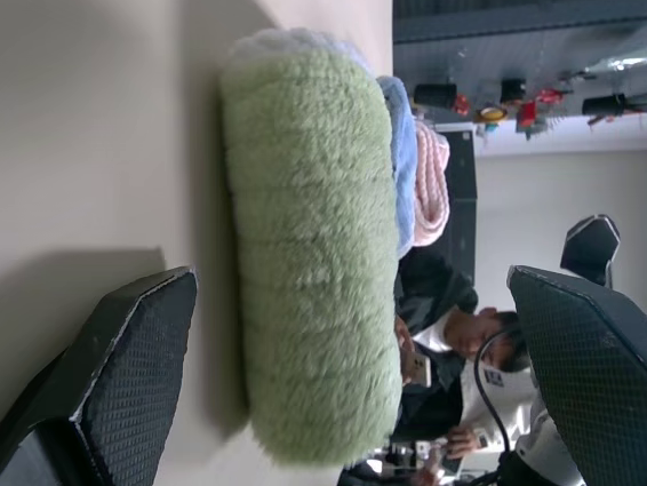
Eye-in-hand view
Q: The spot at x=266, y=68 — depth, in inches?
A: about 4.2 inches
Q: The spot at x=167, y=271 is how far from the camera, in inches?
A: about 3.8 inches
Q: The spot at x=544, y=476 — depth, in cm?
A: about 35.1 centimetres
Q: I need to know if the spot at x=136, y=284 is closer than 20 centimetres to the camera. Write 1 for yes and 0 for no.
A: 1
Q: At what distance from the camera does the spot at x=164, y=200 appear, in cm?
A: about 10.0 centimetres
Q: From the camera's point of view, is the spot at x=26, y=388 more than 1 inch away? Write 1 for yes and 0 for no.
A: 1
